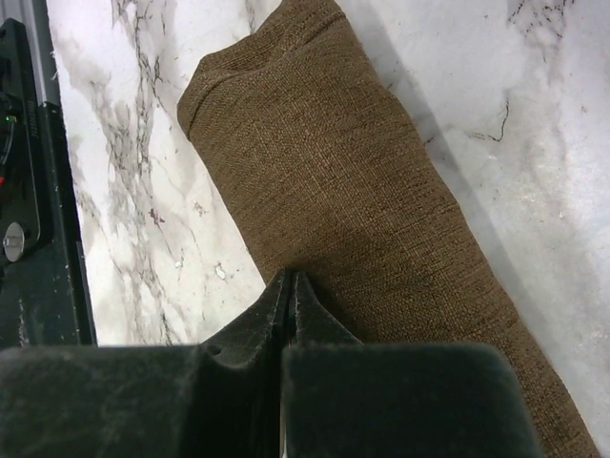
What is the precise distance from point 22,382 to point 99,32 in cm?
29.5

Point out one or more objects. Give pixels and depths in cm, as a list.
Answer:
- cloth (353,162): 12.2 cm

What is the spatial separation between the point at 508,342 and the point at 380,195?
0.186ft

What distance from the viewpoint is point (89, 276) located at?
9.65 inches

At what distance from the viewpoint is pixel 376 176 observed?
0.120 metres

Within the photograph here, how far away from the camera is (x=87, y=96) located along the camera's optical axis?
0.258m

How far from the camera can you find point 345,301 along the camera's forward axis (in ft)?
0.415

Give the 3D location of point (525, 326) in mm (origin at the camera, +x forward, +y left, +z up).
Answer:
(113, -67, -29)

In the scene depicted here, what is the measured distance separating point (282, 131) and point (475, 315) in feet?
0.282

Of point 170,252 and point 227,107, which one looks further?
point 170,252

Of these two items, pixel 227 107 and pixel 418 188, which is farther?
pixel 227 107

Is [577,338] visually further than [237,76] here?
No

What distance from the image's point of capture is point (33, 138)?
284 mm

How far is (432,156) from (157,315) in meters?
0.167

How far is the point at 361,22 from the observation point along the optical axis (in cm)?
15.7

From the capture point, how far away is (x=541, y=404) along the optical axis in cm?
10.1

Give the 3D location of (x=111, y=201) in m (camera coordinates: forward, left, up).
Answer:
(0.237, 0.125, 0.019)

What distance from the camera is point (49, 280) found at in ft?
0.886
